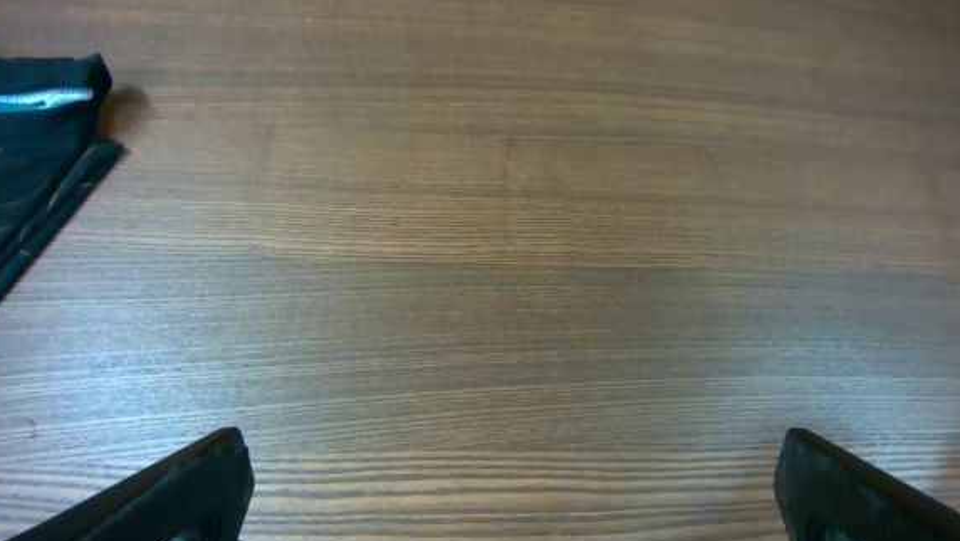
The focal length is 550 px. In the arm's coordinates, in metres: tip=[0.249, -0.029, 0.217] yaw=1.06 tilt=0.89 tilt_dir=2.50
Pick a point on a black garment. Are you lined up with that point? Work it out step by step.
Black garment: at (44, 155)
Where the gripper would land if it went straight down: (447, 492)
Gap right in the picture ≈ -0.249 m
Gap up in the picture ≈ 0.177 m
Picture right, in the arm's axes = (cos(yaw), sin(yaw)) = (cos(1.06), sin(1.06)) = (0.489, 0.872)
Picture up, in the arm's axes = (-sin(yaw), cos(yaw)) = (-0.872, 0.489)
Move = gap right × picture right + gap up × picture up = -0.249 × (0.489, 0.872) + 0.177 × (-0.872, 0.489) = (-0.276, -0.131) m
Target = tip + move = (0.249, -0.029) + (-0.276, -0.131) = (-0.027, -0.160) m
Distance to move = √((-0.276)² + (-0.131)²) = 0.306 m
Lined up (within 0.02 m)? 0.306 ≥ 0.02, so no
